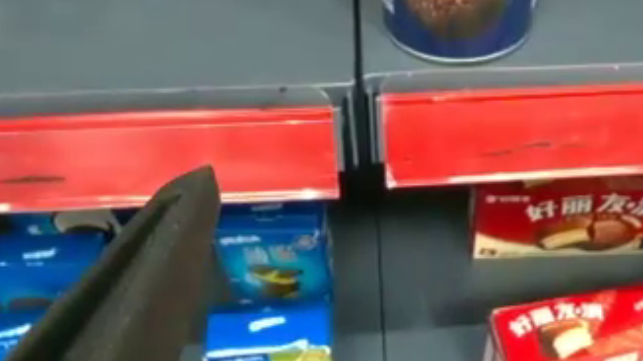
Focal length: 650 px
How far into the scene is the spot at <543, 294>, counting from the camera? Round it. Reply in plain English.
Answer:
From where the picture was taken, the spot at <543, 294> is about 63 cm away.
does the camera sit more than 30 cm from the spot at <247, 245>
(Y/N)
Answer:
Y.
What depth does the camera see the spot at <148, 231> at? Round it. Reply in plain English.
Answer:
The estimated depth of the spot at <148, 231> from the camera is 11 cm.
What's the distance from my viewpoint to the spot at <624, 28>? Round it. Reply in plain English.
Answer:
The camera sees the spot at <624, 28> at a depth of 28 cm.
